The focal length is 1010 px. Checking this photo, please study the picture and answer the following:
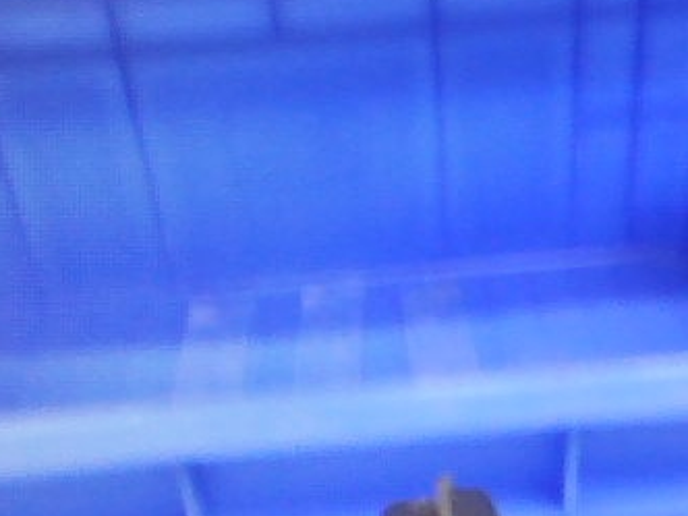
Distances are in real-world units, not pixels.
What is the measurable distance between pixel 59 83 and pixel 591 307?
244 millimetres

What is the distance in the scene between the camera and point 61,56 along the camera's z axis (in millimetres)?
431

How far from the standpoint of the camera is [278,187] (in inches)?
17.89

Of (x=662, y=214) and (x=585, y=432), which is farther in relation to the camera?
(x=662, y=214)

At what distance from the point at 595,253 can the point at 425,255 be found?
0.08m

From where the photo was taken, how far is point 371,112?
43.8cm

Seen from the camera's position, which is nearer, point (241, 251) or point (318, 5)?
point (318, 5)

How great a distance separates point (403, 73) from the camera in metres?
0.43

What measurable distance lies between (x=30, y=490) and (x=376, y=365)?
0.25 metres

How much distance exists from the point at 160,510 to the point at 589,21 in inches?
12.16

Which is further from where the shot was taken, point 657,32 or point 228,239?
point 228,239

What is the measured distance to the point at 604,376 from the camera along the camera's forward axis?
168 mm

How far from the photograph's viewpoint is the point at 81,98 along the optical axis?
0.44 meters

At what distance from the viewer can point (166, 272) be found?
47.5 centimetres

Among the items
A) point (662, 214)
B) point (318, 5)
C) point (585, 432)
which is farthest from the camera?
point (662, 214)

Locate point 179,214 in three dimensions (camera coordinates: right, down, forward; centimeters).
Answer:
(-7.3, -1.9, 46.1)

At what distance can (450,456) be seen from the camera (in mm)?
173

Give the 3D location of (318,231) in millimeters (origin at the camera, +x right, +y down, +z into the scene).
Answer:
(-12, -12, 464)

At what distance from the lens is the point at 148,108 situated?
0.44m

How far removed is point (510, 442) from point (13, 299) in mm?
361

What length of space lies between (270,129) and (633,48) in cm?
15.7

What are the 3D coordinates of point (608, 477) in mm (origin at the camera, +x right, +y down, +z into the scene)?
(47, 39, 175)

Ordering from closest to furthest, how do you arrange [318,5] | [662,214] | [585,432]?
[585,432] < [318,5] < [662,214]
